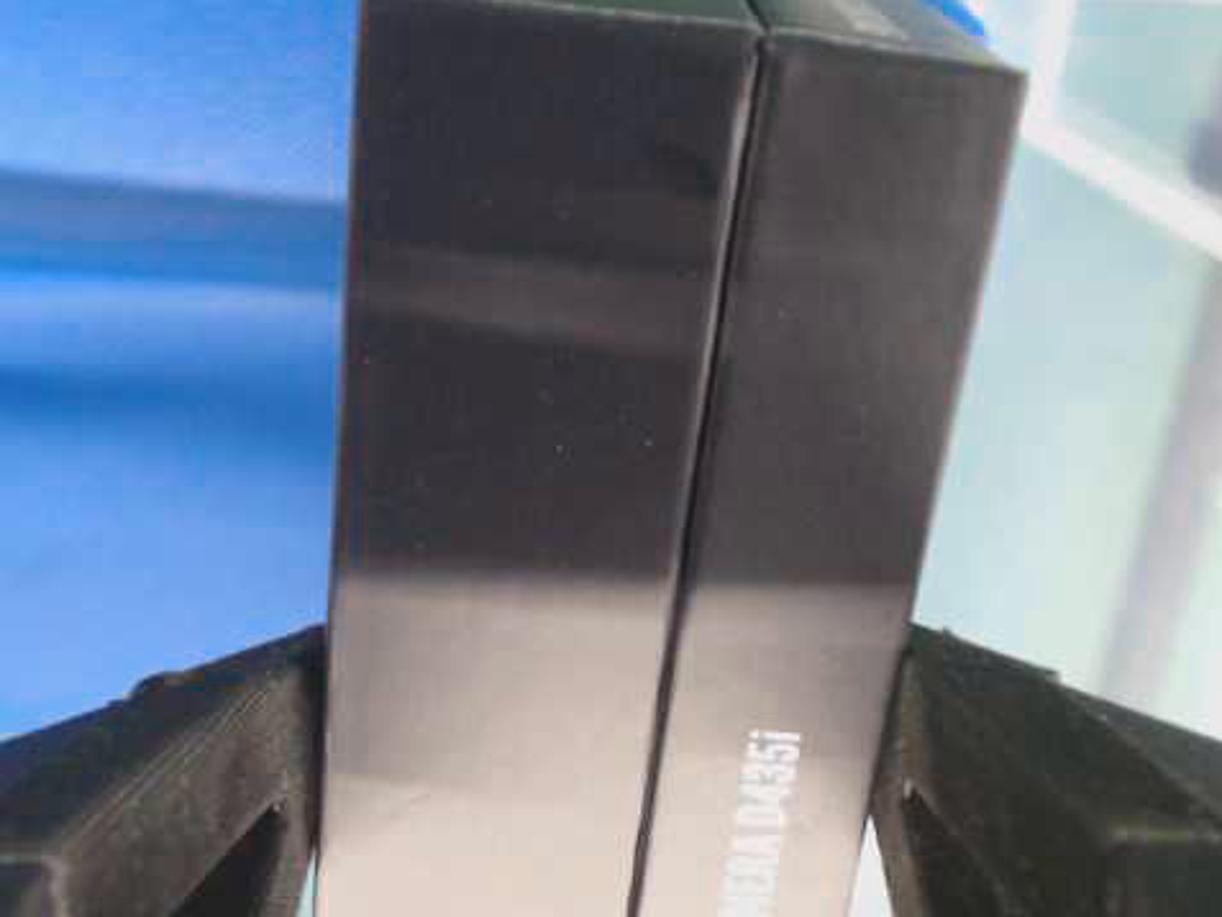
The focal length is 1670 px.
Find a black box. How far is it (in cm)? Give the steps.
Position in the image: (667, 572)
Endpoints: (335, 532), (921, 561)
Size in the image = √((921 − 335)² + (561 − 532)²) = 587 px
True size ≈ 4.7 cm
Depth = focal length × true size / size in the image = 1670 × 4.7 / 587 = 13.4 cm
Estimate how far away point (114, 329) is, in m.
0.274
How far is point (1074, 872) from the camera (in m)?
0.107
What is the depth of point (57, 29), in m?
0.252
